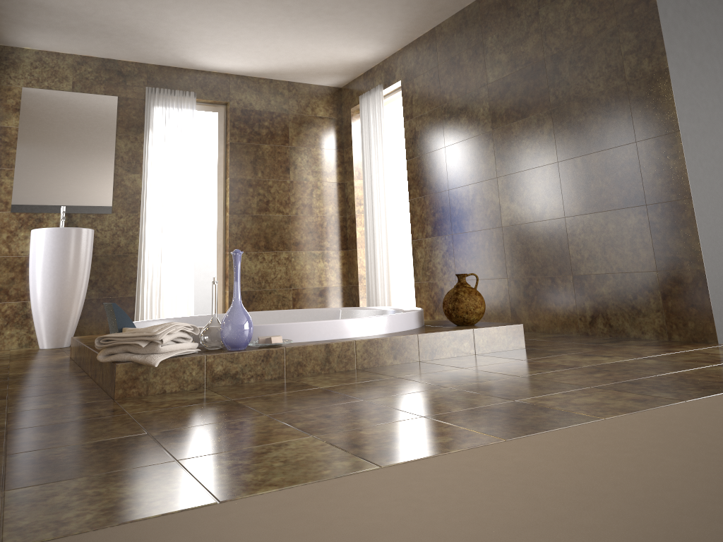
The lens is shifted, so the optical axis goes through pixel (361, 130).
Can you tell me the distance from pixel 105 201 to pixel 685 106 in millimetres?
4542

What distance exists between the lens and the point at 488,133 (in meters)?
4.57

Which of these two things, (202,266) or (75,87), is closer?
(75,87)

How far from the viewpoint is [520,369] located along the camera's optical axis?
96.8 inches

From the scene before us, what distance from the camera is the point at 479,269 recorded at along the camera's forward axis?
4.54m

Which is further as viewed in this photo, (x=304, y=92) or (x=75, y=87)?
(x=304, y=92)

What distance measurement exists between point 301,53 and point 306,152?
3.77 feet

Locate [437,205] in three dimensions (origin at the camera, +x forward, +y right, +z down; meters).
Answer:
(5.06, 0.63, 0.62)

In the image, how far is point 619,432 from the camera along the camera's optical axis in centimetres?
142

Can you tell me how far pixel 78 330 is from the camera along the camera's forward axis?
16.4ft

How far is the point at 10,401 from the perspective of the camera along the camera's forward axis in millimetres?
2273

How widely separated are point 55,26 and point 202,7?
4.16ft

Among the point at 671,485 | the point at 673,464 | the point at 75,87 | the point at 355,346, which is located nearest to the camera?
the point at 671,485

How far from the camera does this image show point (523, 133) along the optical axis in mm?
4248

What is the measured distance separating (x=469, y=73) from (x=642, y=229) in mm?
1895

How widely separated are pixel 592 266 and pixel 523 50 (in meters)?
1.55

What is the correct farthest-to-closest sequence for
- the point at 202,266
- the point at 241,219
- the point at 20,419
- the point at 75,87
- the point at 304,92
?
the point at 202,266 > the point at 304,92 > the point at 241,219 > the point at 75,87 > the point at 20,419

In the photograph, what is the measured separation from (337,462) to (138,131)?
482cm

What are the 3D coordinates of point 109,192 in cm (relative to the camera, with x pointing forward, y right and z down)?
(537, -221, 54)

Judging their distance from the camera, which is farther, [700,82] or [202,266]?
[202,266]

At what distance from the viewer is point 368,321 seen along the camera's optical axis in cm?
292

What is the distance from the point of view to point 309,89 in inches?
260

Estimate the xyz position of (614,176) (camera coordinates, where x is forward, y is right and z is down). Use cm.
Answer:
(356, 148, 27)
